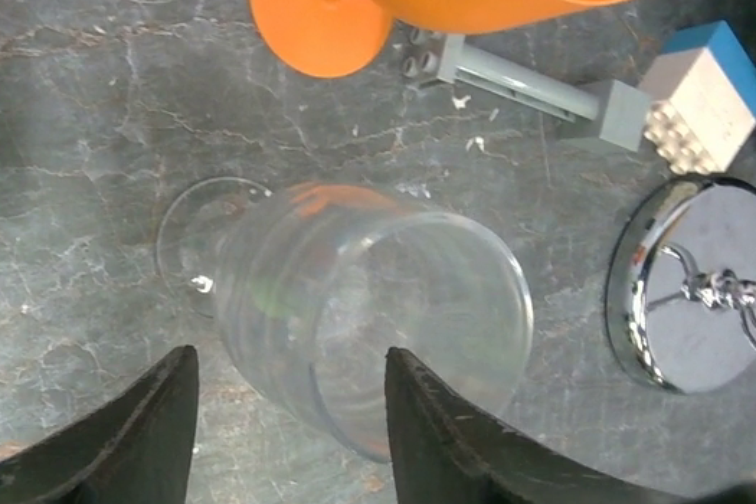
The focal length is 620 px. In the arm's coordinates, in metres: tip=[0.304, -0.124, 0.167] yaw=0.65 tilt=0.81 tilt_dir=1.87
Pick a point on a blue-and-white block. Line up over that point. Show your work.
Blue-and-white block: pixel (702, 82)
Going straight down, the gripper lands at: (183, 284)
Offset right in the picture ≈ 0.288 m
Offset up in the picture ≈ 0.104 m
Picture right, in the arm's axes = (cos(yaw), sin(yaw)) = (cos(0.65), sin(0.65)) = (0.796, 0.605)
Picture up, in the arm's axes = (-sin(yaw), cos(yaw)) = (-0.605, 0.796)
Move = offset right × picture right + offset up × picture up = 0.288 × (0.796, 0.605) + 0.104 × (-0.605, 0.796) = (0.166, 0.257) m
New position = tip + move = (0.304, -0.124) + (0.166, 0.257) = (0.470, 0.133) m
Distance to move = √(0.166² + 0.257²) = 0.306 m
Lined up before the move (within 0.02 m)? 0.306 ≥ 0.02, so no
